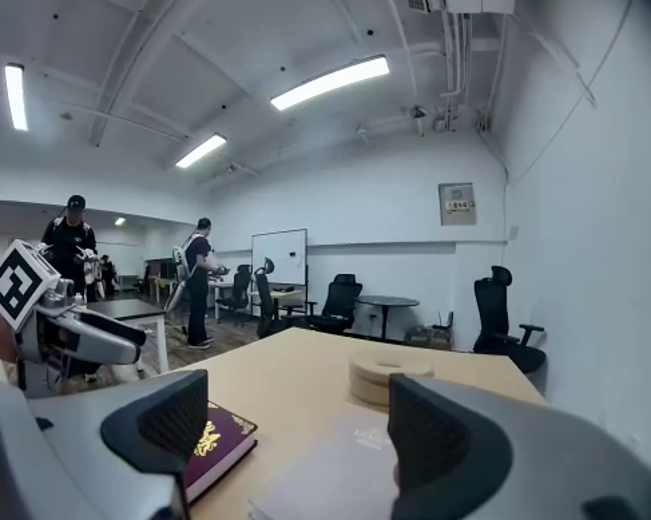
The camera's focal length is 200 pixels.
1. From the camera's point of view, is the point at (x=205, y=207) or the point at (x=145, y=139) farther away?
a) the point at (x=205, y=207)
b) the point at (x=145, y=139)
a
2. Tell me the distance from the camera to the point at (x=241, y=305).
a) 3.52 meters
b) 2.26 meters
a
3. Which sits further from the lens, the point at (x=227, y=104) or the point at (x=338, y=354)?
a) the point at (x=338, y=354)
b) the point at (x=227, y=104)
b
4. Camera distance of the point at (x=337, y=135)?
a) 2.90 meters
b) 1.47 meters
a
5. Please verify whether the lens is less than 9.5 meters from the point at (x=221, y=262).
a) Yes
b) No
a
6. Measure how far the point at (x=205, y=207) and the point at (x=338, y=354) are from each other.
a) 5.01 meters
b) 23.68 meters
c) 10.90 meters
a
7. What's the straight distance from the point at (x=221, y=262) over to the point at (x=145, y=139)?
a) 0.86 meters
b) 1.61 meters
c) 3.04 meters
c
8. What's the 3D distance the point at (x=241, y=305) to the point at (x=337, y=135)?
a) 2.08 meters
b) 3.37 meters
b
